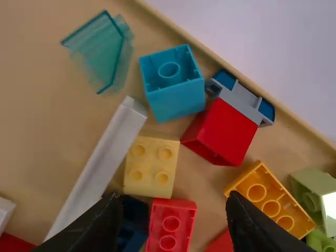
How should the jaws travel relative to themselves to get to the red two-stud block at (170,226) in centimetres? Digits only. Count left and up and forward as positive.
(0.2, -5.6, 3.1)
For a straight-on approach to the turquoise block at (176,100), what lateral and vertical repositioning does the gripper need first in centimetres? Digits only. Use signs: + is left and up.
(-0.2, 3.5)
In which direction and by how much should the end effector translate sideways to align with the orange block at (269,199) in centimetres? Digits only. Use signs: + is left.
-6.5
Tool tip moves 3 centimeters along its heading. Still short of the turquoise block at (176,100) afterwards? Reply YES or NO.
YES
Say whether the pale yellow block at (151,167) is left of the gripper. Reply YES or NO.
YES
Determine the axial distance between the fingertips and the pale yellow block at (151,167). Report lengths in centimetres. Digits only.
3.6
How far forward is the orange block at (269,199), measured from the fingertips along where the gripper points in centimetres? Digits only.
3.2
